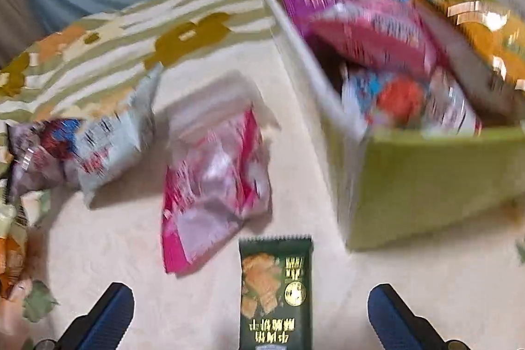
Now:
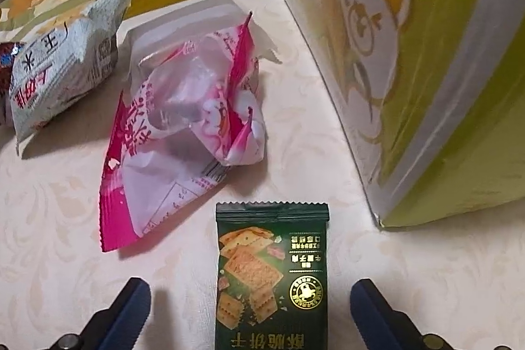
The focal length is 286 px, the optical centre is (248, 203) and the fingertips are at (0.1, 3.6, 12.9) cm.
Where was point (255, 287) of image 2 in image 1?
[264, 291]
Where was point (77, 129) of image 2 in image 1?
[134, 186]
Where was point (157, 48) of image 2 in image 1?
[189, 128]
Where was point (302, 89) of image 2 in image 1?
[296, 149]
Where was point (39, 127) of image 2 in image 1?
[102, 186]
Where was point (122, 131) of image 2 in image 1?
[171, 190]
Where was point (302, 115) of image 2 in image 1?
[295, 171]
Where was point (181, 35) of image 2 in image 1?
[205, 119]
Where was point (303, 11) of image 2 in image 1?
[295, 85]
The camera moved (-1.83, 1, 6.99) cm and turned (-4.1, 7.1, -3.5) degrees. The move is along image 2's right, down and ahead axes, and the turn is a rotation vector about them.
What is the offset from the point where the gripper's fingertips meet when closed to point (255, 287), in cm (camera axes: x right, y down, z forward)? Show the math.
Same point in image 1: (264, 291)
Lens distortion: small
Without the rotation = (264, 291) rotated by (4.1, -7.1, 3.5) degrees = (224, 269)
Shift in x = 224 - 255 = -31 px
Pixels from centre = 224 - 248 = -24 px
Depth = (focal length × move right - pixels from centre × move ahead) / shift = (286 × (-1.83) - (-24) × 6.99) / (-31) = (-523.38 - (-167.76)) / (-31) = -355.62 / (-31) = 11.5 cm
Right of the camera = (x - centre x) × depth / focal length = (255 - 248) × 11.5 / 286 = 0.3 cm
Down from the camera = (y - centre y) × depth / focal length = (287 - 203) × 11.5 / 286 = 3.4 cm
From the fingertips = (right, down, depth) - fingertips = (0.3, 3.4, 11.5) - (0.1, 3.6, 12.9) = (0.2, -0.2, -1.4) cm
Would closing now pinch that exact spot? yes
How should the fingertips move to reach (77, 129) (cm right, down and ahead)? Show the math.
Same point in image 1: (134, 186)
Lens distortion: too large to triangulate
Estimated depth ≈ 16.0 cm
Right of the camera ≈ -11.4 cm
Down from the camera ≈ -4.9 cm
From the fingertips = (right, down, depth) - fingertips = (-11.4, -4.9, 16.0) - (0.1, 3.6, 12.9) = (-11.5, -8.5, 3.1) cm
Would closing now pinch that exact spot? no
